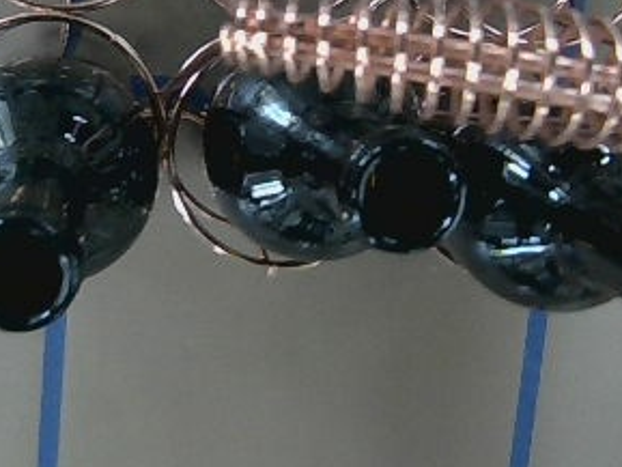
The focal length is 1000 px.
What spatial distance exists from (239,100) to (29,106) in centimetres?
6.8

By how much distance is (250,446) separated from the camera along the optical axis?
0.507 meters

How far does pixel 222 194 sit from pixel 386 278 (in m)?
0.199

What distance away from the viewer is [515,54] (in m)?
0.150

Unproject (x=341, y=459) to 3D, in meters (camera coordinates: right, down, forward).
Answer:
(0.014, 0.113, 0.518)

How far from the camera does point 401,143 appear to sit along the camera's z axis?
225 millimetres

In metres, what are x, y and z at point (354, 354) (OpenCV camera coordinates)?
(0.021, 0.059, 0.507)

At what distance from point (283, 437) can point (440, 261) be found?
0.385ft

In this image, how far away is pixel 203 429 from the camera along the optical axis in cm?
50.0

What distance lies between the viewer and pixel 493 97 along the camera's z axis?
0.159 m

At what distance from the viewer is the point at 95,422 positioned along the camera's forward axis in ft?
1.605

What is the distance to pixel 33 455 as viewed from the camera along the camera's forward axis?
0.487 metres

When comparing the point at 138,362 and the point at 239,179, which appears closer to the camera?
the point at 239,179

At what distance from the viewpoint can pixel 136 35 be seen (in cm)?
45.2

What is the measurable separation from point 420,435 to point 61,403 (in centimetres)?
18.1

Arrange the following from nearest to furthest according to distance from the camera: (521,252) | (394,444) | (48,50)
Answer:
(521,252) → (48,50) → (394,444)

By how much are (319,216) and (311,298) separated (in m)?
0.202

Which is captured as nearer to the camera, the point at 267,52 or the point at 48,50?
the point at 267,52

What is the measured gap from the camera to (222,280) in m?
0.486

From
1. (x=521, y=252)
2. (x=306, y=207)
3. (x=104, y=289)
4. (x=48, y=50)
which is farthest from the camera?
(x=104, y=289)

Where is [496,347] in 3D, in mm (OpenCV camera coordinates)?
(92, 57, 521)

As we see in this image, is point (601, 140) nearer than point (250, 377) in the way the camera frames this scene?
Yes

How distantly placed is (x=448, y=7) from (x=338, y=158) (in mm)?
109
